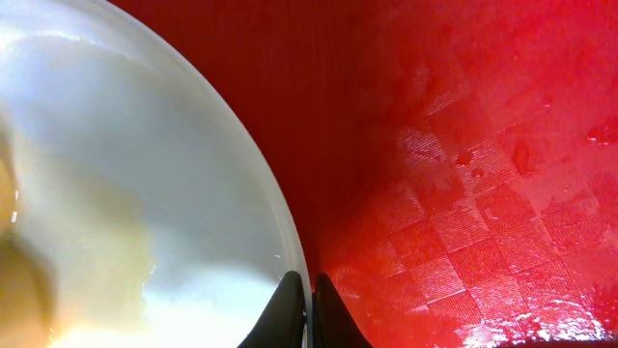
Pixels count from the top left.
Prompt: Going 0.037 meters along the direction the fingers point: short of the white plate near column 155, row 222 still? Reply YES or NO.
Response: NO.

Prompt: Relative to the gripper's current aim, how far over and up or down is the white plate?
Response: 0.051 meters left / 0.012 meters up.

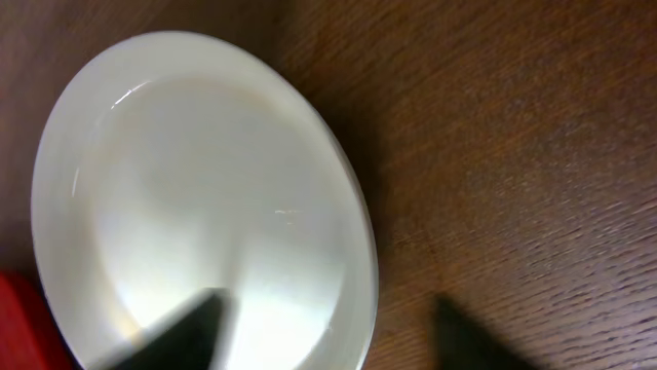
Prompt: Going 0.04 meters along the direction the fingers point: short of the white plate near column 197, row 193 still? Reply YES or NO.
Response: YES.

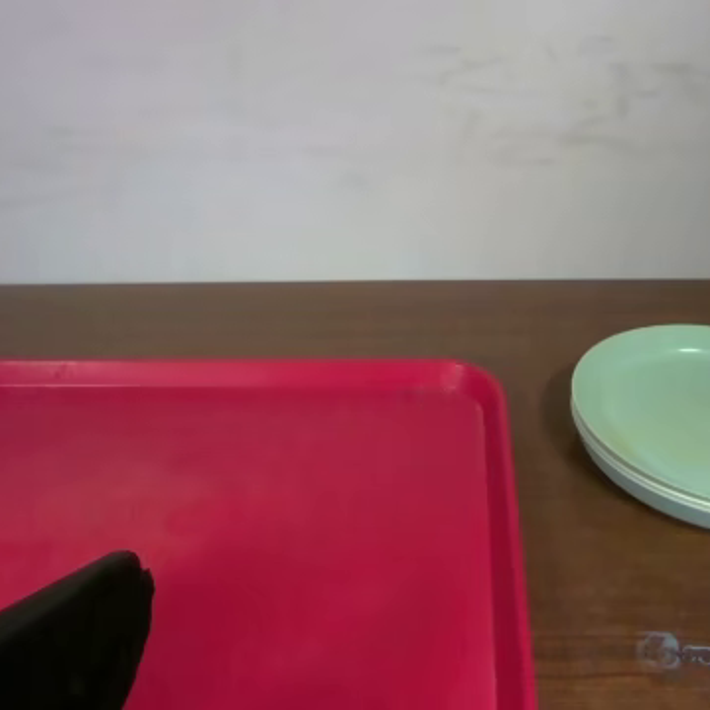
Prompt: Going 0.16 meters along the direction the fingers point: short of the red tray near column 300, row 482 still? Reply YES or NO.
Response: YES.

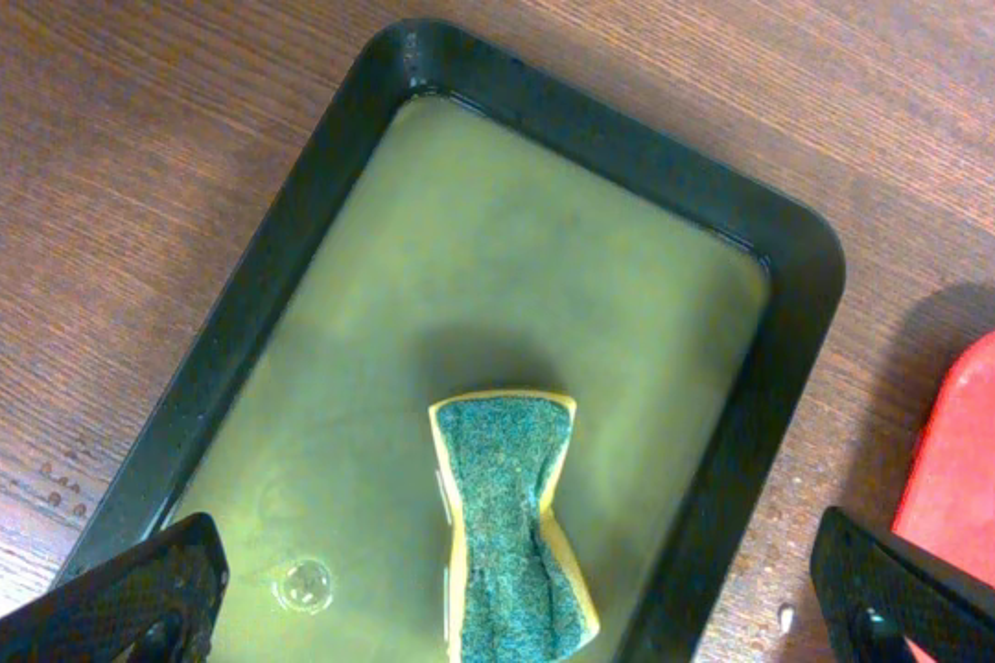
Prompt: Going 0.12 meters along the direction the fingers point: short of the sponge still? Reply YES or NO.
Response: NO.

